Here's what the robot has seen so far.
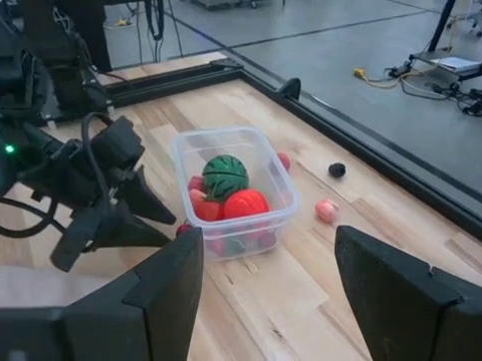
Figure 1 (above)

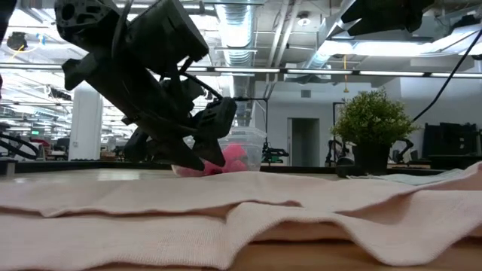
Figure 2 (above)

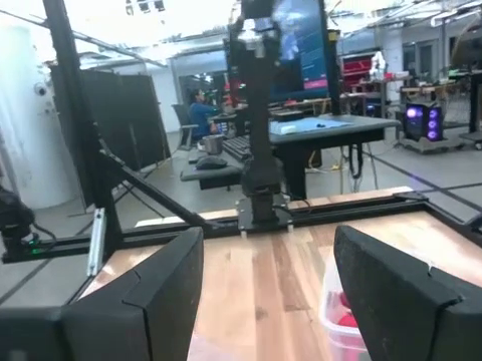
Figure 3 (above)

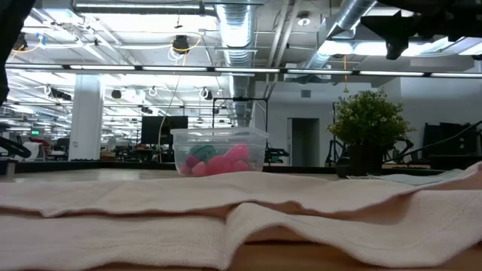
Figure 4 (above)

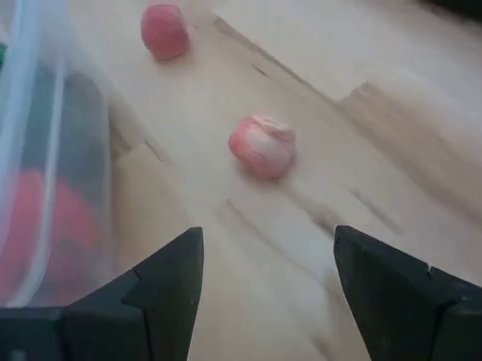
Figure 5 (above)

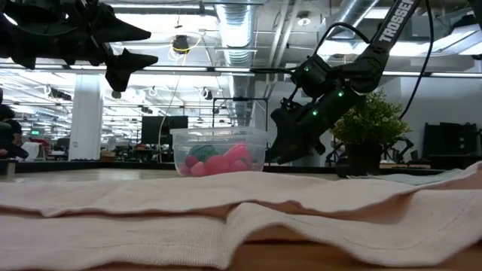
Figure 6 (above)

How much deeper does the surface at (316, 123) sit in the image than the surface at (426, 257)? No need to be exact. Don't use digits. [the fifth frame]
four centimetres
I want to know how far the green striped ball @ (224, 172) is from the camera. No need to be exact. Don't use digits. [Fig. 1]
forty-one centimetres
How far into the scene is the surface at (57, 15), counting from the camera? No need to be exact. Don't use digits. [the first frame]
fifty centimetres
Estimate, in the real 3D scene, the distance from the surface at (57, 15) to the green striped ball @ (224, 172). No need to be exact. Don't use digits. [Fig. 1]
thirty-seven centimetres
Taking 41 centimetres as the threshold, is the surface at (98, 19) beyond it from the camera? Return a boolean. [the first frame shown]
true
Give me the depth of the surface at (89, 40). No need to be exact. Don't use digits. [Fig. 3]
four hundred seventy-three centimetres
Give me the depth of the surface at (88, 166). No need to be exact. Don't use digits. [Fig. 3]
seventy-one centimetres
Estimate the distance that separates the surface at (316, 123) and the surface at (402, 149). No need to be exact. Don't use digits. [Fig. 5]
four centimetres
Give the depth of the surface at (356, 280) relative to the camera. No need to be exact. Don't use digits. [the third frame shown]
nine centimetres
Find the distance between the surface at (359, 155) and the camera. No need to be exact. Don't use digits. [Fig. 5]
sixteen centimetres
